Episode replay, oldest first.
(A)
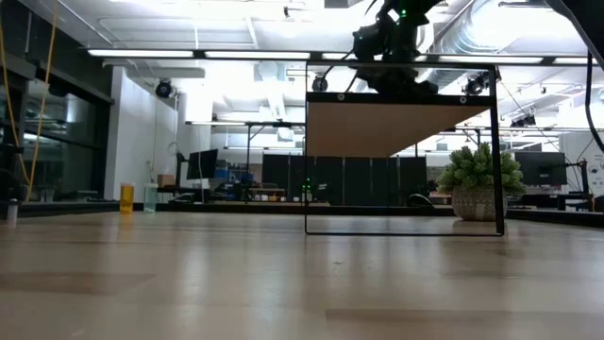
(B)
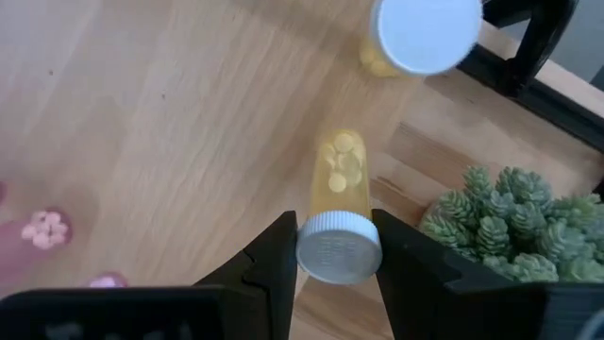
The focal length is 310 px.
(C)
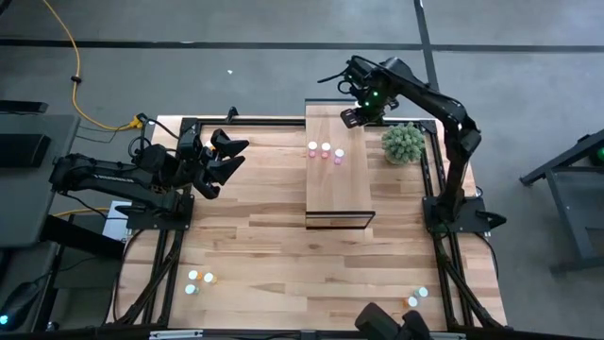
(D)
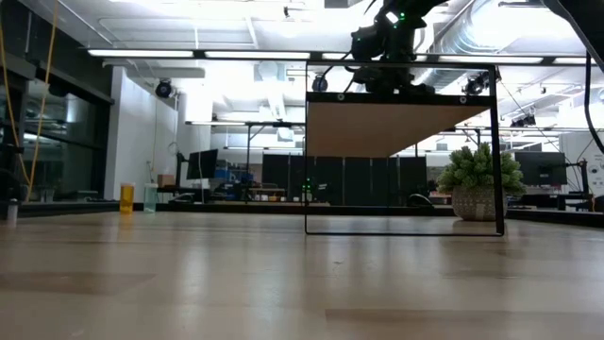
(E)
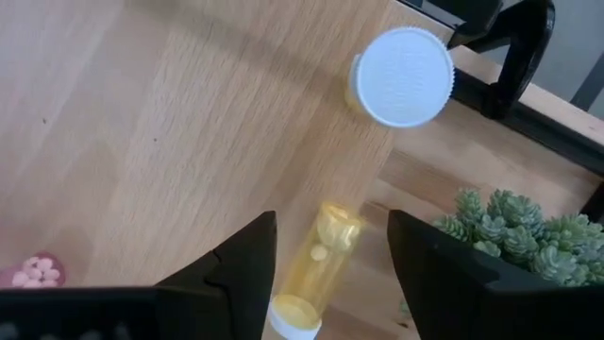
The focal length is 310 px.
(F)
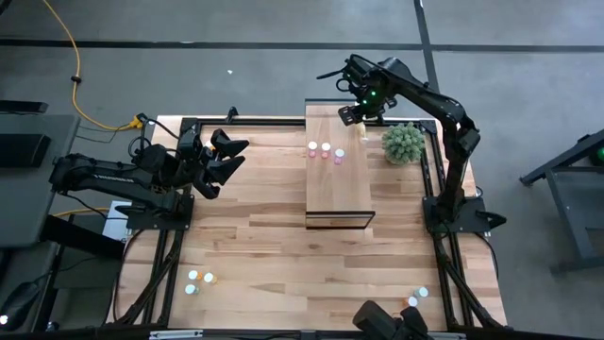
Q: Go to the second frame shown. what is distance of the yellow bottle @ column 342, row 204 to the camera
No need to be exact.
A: 4 inches or so.
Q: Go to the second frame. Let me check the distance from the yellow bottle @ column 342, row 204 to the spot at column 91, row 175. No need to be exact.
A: About 5 inches, straight-line.
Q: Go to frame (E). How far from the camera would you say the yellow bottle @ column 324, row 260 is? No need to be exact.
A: Around 6 inches.
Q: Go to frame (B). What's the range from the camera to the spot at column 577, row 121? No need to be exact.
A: I'd estimate 10 inches.
